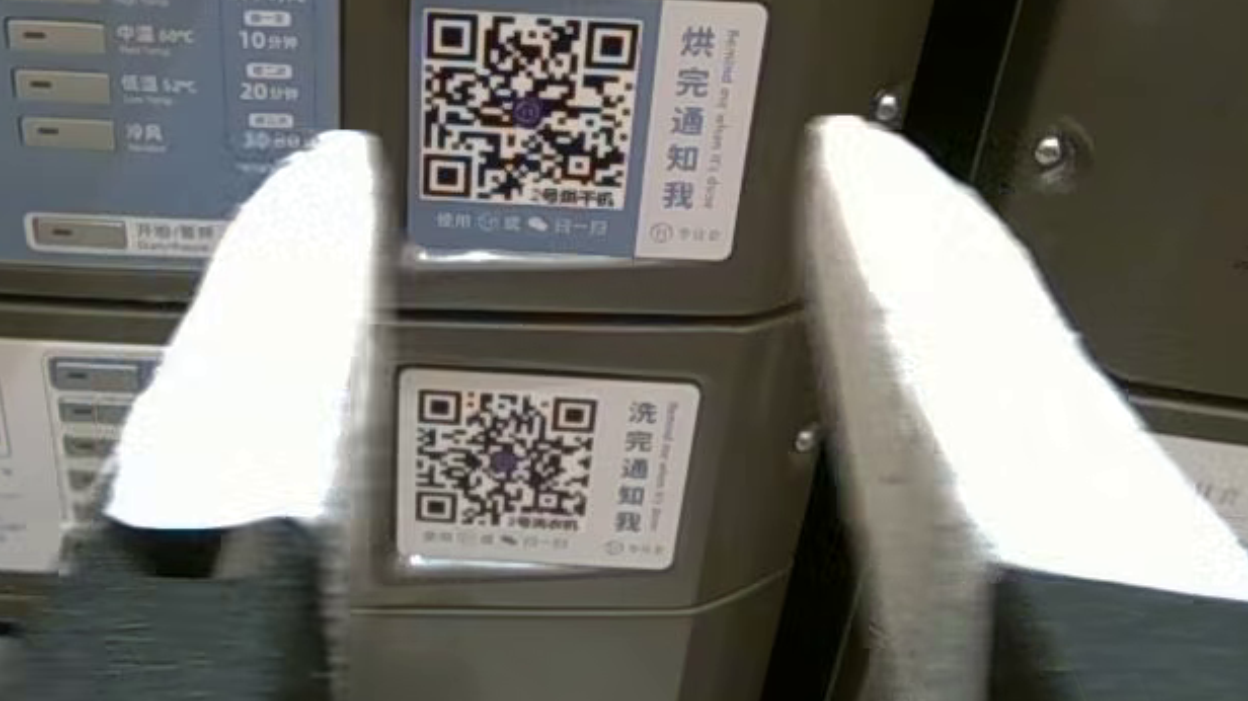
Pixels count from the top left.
Q: How wide must the gripper open to fit around the QR code sticker seen at (529, 75)? Reply in plain English.
A: From the image, the width of the QR code sticker seen at (529, 75) is estimated at 6.2cm.
Q: Say the depth of the QR label seen at (537, 456). Reply in plain English.
A: The QR label seen at (537, 456) appears at a camera distance of 45.0cm.
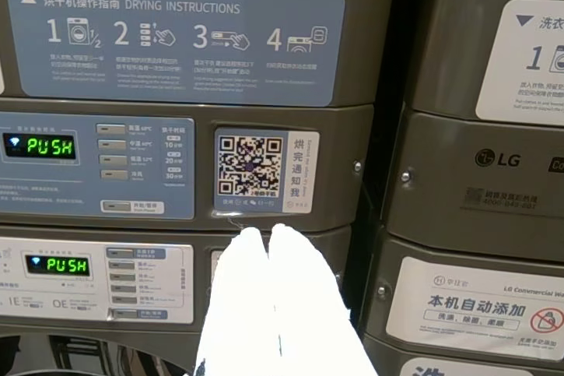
Q: Say the depth of the QR code sticker seen at (249, 159). Reply in plain English.
A: The QR code sticker seen at (249, 159) appears at a camera distance of 49.2cm.
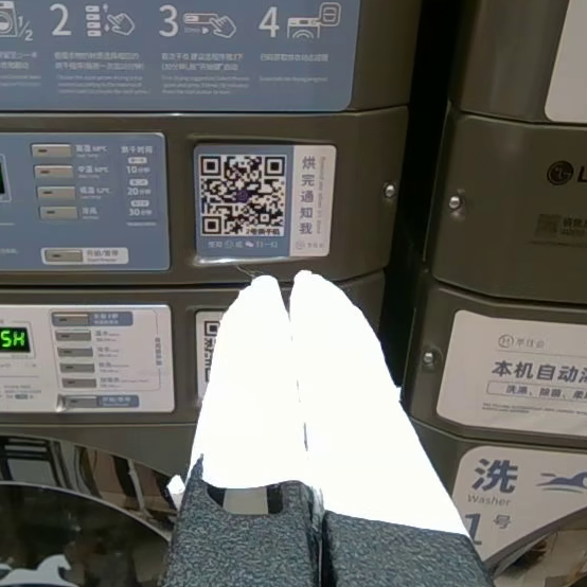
Q: Say the depth of the QR code sticker seen at (244, 190). Reply in plain English.
A: The QR code sticker seen at (244, 190) appears at a camera distance of 49.4cm.
